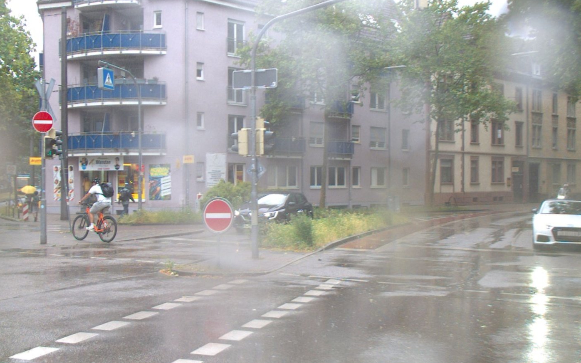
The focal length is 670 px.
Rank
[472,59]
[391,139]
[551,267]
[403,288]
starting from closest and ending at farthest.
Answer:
1. [403,288]
2. [551,267]
3. [472,59]
4. [391,139]

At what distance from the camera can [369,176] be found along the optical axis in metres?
49.4

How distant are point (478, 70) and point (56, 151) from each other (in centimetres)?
3629

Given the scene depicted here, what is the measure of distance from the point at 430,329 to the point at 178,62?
106 ft

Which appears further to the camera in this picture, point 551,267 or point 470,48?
point 470,48

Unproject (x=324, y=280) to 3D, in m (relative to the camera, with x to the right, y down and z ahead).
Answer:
(0.64, 1.79, 12.79)

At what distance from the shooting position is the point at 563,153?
71.1 m

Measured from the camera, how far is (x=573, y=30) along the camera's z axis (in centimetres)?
2993

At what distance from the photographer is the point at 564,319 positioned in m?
8.52

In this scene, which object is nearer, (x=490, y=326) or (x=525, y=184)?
(x=490, y=326)

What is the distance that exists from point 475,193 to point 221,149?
92.9ft

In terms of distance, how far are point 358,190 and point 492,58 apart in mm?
12394

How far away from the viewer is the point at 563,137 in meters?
71.1

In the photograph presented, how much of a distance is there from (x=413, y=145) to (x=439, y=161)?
3580mm

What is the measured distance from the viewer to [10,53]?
23196mm

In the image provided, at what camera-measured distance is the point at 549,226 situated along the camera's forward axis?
18557 mm

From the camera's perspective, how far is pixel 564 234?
59.7 feet

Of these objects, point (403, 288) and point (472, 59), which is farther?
point (472, 59)

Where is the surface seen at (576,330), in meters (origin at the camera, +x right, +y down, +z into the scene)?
(3.29, 1.64, 7.85)

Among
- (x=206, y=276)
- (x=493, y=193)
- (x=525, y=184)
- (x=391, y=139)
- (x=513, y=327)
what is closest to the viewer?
(x=513, y=327)

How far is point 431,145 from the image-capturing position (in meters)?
54.5

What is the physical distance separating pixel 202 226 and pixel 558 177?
65.0 metres

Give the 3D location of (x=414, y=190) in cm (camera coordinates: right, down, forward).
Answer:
(967, 68, 5310)
